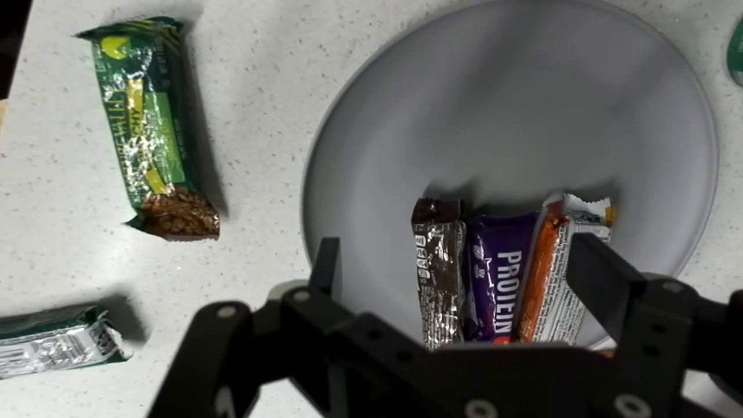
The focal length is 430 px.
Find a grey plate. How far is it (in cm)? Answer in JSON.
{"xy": [532, 97], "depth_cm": 25.4}
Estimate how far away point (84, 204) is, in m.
0.274
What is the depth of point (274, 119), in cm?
25.7
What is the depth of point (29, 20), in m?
0.232
